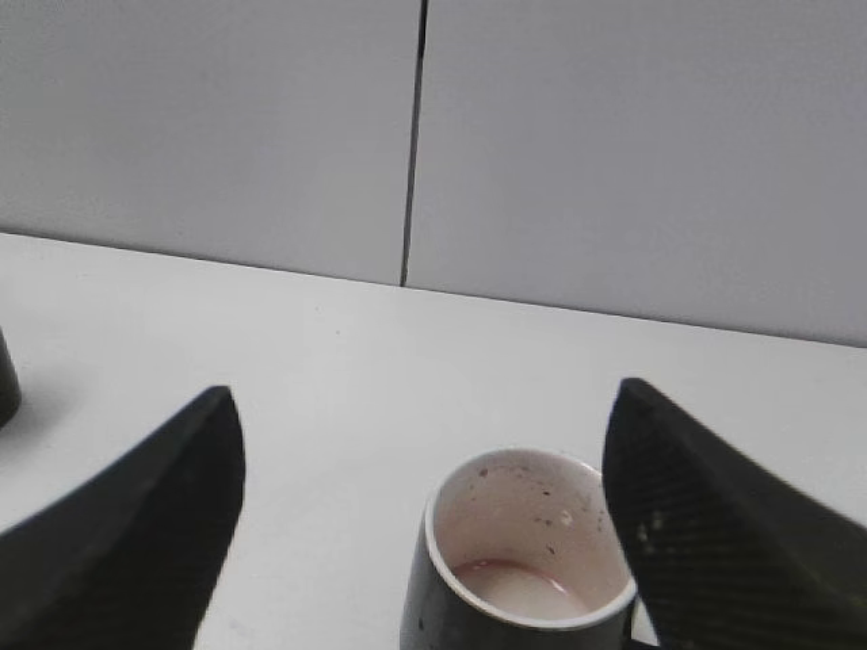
**Sideways distance, fingertips to the mug located at 522,570, in centimeters? Tell me briefly.**
That's 4.3 cm right.

**How far should the end effector advance along its axis to be level with the mug located at 522,570, in centimeters? Tell me briefly.**
12.1 cm along the approach axis.

**Gripper vs the mug located at 522,570 in the camera picture: move up or move down to point straight at it? Tell me briefly.**
It has to go down to point at the mug located at 522,570.

